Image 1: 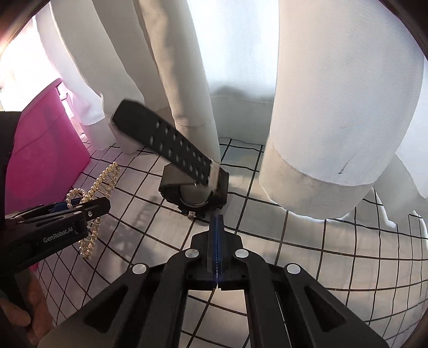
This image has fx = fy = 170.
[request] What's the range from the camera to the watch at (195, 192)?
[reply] 15 cm
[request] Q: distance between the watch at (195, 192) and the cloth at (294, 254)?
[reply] 11 cm
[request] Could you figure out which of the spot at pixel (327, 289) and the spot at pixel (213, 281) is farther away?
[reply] the spot at pixel (327, 289)
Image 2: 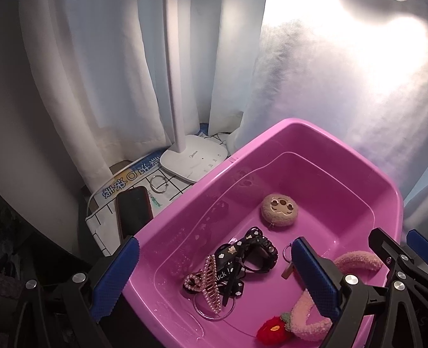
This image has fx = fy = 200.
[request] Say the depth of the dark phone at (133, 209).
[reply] 39 cm
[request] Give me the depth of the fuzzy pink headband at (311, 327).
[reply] 16 cm
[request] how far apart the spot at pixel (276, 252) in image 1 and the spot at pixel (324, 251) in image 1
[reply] 5 cm
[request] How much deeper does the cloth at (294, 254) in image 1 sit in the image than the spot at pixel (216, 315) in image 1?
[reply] 2 cm
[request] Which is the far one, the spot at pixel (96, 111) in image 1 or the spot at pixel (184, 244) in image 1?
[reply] the spot at pixel (96, 111) in image 1
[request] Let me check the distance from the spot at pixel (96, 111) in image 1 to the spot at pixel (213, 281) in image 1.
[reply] 31 cm
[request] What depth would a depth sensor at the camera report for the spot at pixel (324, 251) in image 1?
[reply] 13 cm
